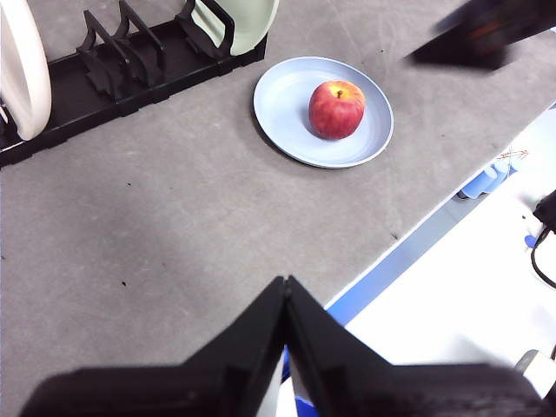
Q: Work out how far the point at x=188, y=259 is from the point at x=208, y=70.
(A) 39.8 cm
(B) 57.9 cm
(C) 27.4 cm
(D) 18.9 cm
A: (C) 27.4 cm
Q: From where the camera sits, does the point at x=188, y=259 lie nearer than the point at x=331, y=41?
(A) Yes
(B) No
A: (A) Yes
Q: Okay, the point at x=526, y=115 versus the point at x=208, y=70: which one's closer to the camera?
(A) the point at x=208, y=70
(B) the point at x=526, y=115
A: (A) the point at x=208, y=70
Q: Which is nearest the camera out of the point at x=483, y=19 and the point at x=253, y=30?
(A) the point at x=253, y=30
(B) the point at x=483, y=19
A: (B) the point at x=483, y=19
Q: How far into the scene is the point at x=227, y=293, counting from the camera?
(A) 82.7 cm
(B) 161.2 cm
(C) 314.1 cm
(D) 42.5 cm
A: (D) 42.5 cm
Q: The point at x=253, y=30 from the point at x=526, y=115, distance?
(A) 45.4 cm
(B) 96.5 cm
(C) 21.3 cm
(D) 10.0 cm
A: (A) 45.4 cm
Q: Find the real distance, not the image one, between the point at x=331, y=41 and the point at x=483, y=19.
(A) 37.8 cm
(B) 10.7 cm
(C) 24.8 cm
(D) 16.3 cm
A: (A) 37.8 cm
